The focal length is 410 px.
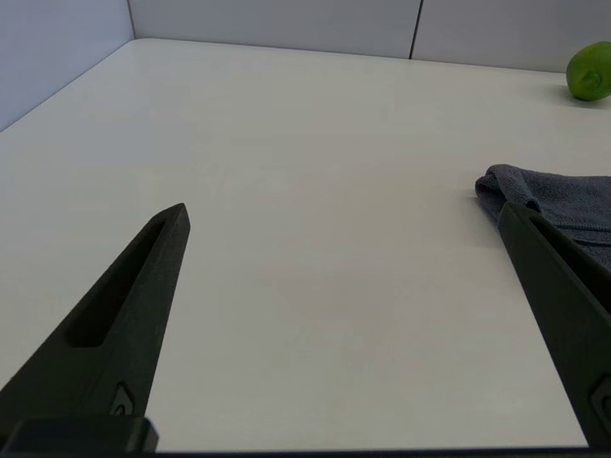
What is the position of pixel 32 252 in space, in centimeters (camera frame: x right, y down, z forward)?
(-17.0, 1.5, 25.9)

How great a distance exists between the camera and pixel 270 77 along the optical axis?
0.51m

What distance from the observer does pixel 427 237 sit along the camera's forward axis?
0.28 metres

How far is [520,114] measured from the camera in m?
0.46

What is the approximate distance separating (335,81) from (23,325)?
16.39 inches

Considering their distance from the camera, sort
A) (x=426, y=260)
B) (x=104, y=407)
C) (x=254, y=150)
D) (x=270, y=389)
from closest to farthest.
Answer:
(x=104, y=407), (x=270, y=389), (x=426, y=260), (x=254, y=150)

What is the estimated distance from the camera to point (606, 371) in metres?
0.07

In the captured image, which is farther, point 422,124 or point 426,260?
point 422,124

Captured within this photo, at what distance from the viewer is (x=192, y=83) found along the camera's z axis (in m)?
0.48

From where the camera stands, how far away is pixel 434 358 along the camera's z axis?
209 mm

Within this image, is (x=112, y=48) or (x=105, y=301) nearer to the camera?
(x=105, y=301)

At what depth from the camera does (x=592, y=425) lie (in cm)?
7.8

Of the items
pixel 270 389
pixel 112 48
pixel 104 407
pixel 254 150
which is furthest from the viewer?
pixel 112 48

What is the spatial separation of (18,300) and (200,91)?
307 mm

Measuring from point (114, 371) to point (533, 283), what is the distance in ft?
0.31

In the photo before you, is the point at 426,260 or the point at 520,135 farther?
the point at 520,135

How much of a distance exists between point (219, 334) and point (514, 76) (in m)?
0.55

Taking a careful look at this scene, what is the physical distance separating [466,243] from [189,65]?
0.42 metres

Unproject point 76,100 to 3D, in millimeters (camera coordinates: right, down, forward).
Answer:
(-237, -134, 432)

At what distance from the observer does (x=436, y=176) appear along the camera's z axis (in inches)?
13.65

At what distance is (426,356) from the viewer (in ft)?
0.69

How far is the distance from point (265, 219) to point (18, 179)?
0.20 metres

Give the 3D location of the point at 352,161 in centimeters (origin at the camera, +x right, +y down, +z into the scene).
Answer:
(4.1, -5.8, 35.8)
